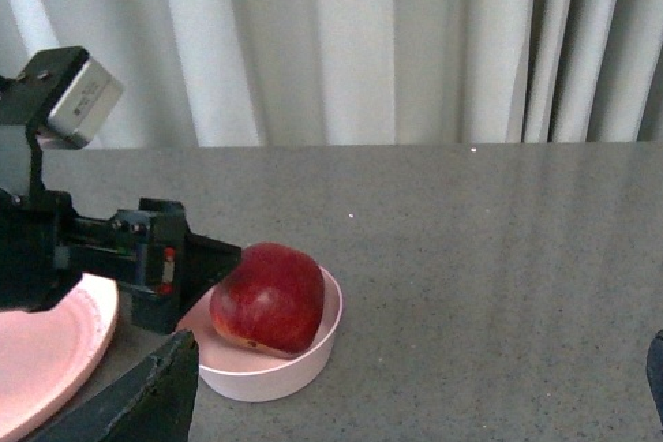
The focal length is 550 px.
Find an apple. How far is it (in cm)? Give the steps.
Position in the image: (266, 306)
Opposite edges: (252, 349), (286, 246)
Size in the image = √((286 - 252)² + (349 - 246)²) = 108 px
Physical size ≈ 7.5 cm
Depth = focal length · physical size / size in the image = 550 · 7.5 / 108 = 38.2 cm
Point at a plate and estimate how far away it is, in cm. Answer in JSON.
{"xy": [6, 386], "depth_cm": 38.4}
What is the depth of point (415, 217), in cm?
57.9
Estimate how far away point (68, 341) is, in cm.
42.1
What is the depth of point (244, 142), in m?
0.735
